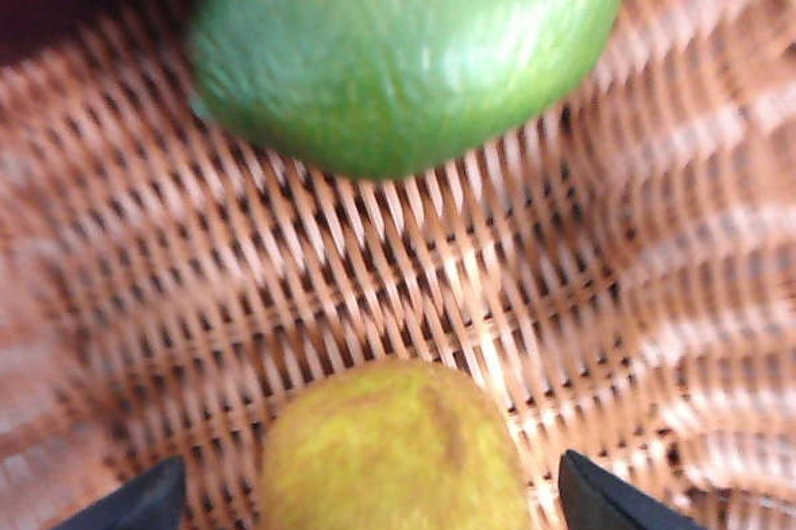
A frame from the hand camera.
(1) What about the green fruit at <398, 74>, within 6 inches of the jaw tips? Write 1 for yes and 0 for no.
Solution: 1
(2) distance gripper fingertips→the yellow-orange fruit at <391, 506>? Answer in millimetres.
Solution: 17 millimetres.
